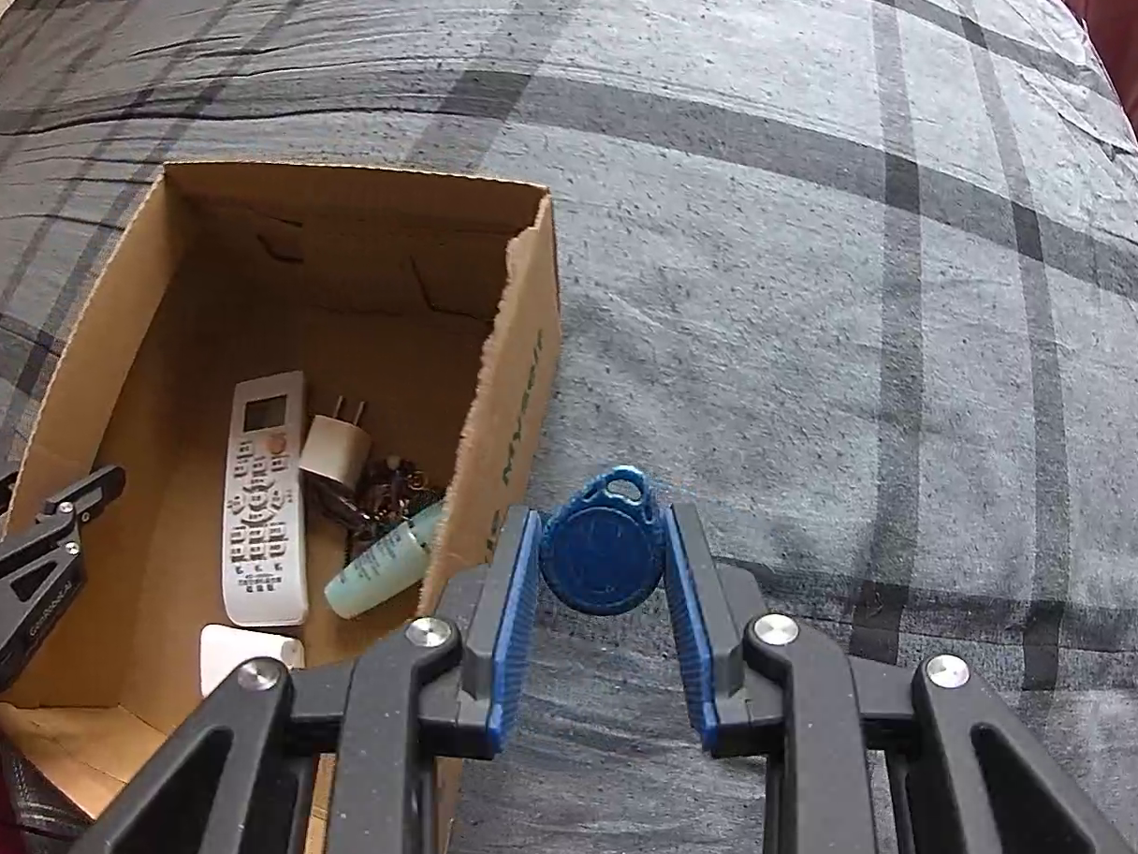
To get the remote centred in the shot as soon as possible, should the camera turn right or left?
left
If the blue teardrop-shaped key fob should be pushed away from the remote, do the fingers go on its right or left side in the camera image?
left
